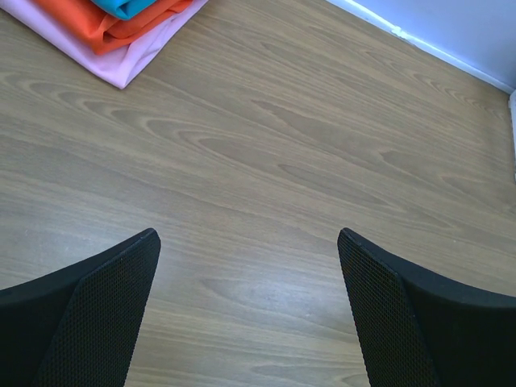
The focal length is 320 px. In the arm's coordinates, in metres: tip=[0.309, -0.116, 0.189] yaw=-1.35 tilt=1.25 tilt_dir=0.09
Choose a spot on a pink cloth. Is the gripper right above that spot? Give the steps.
Pink cloth: at (121, 64)
Spot straight below the gripper: (192, 275)
Error right in the image ~ -0.090 m
Error up in the image ~ 0.208 m
Image right, in the arm's axes = (cos(yaw), sin(yaw)) = (cos(-1.35), sin(-1.35)) = (0.219, -0.976)
Image up, in the arm's axes = (-sin(yaw), cos(yaw)) = (0.976, 0.219)
Move = error right * image right + error up * image up = -0.090 * (0.219, -0.976) + 0.208 * (0.976, 0.219) = (0.183, 0.133) m
New position = tip + move = (0.309, -0.116) + (0.183, 0.133) = (0.492, 0.017) m
Length of the move = sqrt(0.183**2 + 0.133**2) = 0.226 m
Lined up (within 0.02 m)? 0.226 >= 0.02, so no
